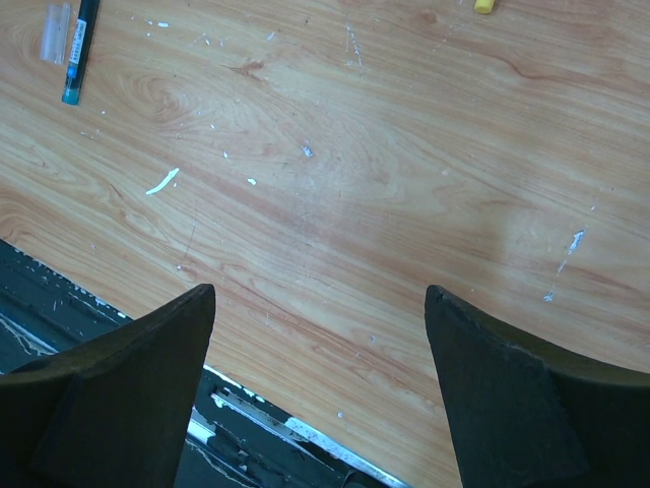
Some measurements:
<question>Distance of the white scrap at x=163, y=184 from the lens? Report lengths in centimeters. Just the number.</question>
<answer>28.2</answer>
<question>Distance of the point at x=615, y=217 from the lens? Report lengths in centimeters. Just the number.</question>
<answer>19.8</answer>
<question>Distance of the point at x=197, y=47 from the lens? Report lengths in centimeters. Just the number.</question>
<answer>26.1</answer>
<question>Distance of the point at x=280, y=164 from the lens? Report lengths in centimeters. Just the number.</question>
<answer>25.2</answer>
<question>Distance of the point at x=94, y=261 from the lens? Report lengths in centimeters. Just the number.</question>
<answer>31.1</answer>
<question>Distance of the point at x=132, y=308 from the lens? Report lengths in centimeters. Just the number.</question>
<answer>30.4</answer>
